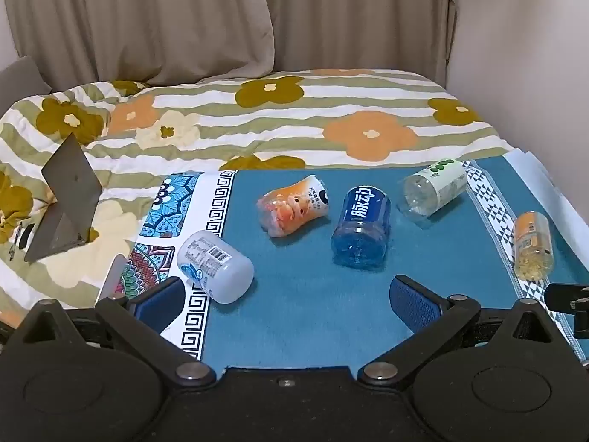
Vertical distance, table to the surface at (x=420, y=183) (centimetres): 5.0
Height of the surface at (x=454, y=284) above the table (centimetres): 0.0
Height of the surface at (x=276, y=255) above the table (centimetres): 0.0
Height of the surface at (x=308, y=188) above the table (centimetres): 5.5
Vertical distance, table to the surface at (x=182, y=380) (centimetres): 26.1
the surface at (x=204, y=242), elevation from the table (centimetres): 5.8
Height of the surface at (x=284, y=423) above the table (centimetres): 26.5
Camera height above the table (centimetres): 32.3
